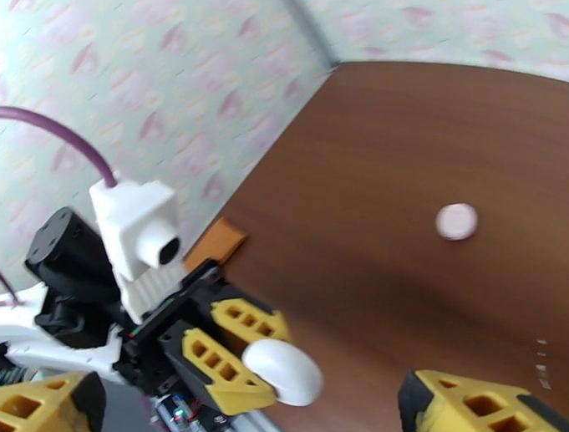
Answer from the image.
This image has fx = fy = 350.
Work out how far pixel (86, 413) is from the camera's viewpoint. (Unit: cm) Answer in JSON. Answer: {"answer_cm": 7.4}
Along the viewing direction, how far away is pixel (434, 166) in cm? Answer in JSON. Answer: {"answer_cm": 50.0}
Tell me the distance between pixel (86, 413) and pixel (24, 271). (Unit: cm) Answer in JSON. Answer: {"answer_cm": 65.8}
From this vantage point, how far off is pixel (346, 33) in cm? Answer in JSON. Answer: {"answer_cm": 78.1}
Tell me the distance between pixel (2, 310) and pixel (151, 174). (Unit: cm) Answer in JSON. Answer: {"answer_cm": 44.5}
